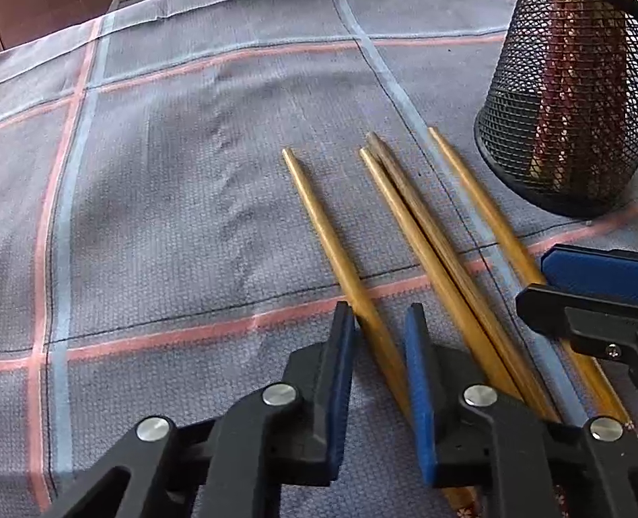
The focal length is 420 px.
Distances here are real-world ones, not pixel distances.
point (489, 162) → point (152, 228) length: 14.2 cm
farther of point (489, 162) and point (425, 77): point (425, 77)
depth reading for point (179, 49): 20.9 cm
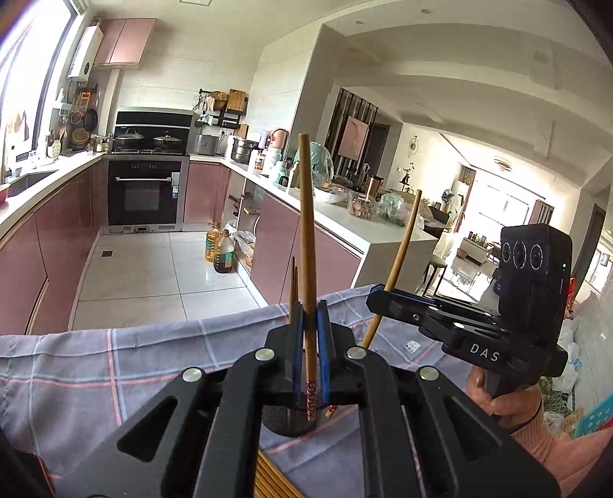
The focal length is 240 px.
point (355, 143) → point (128, 209) length: 336.1 cm
farther of point (222, 434) and point (128, 209): point (128, 209)
depth reading for point (427, 174): 506.0 cm
